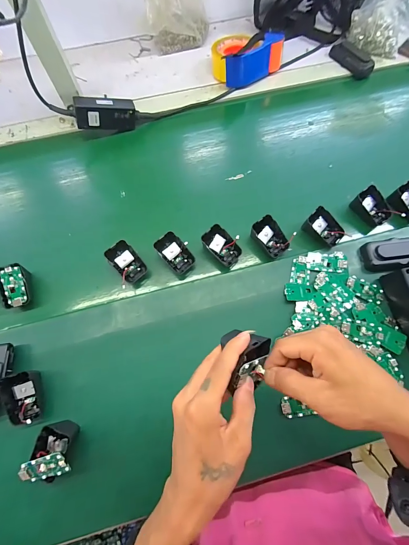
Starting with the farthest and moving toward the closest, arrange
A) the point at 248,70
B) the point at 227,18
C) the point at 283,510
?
the point at 227,18
the point at 248,70
the point at 283,510

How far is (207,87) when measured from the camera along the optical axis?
623mm

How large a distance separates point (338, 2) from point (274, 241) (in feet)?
2.26

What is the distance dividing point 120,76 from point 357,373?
30.62 inches

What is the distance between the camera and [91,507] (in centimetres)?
35.4

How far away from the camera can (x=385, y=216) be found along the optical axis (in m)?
0.49

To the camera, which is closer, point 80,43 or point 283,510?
point 283,510

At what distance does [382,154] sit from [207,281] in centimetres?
53.0

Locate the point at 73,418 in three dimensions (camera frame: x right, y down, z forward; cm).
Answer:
(-18.9, 21.1, 38.9)

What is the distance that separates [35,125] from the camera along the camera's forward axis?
600mm

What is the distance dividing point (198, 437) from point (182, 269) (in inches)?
11.08

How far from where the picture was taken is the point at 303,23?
27.35 inches

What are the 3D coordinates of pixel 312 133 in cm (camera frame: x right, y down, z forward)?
(23.2, -30.0, 57.7)

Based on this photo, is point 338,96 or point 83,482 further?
point 338,96

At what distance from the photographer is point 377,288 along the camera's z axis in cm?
44.9

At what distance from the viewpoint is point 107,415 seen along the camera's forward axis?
1.297 feet

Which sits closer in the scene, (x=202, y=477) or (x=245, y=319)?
(x=202, y=477)

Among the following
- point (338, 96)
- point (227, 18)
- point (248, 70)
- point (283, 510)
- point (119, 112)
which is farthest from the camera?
point (227, 18)

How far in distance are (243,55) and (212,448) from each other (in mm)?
711

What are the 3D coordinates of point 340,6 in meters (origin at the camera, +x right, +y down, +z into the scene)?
(0.342, -0.668, 0.676)

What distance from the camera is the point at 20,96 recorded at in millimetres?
632

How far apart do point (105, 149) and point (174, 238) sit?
0.29 m

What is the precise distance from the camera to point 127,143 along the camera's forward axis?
590 mm
